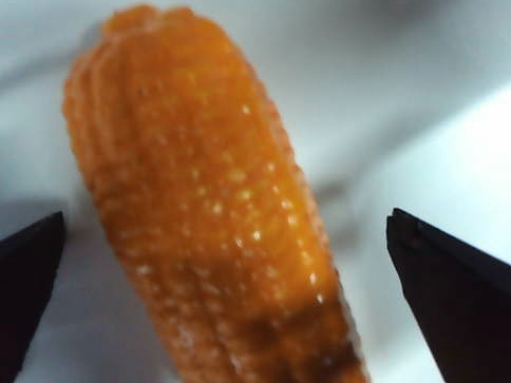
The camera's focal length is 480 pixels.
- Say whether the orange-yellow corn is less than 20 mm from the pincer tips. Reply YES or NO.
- NO.
